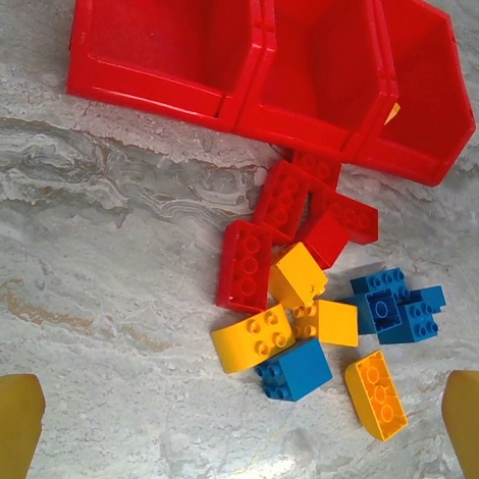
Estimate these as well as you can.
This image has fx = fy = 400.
Query: Would a gripper moving from the blue brick at (299,369) to the yellow lego at (378,407) need to go leftward in the frame?
Result: No.
Query: After spinning the image a half circle, would the yellow lego at (378,407) lie left or right of centre?
Result: Left.
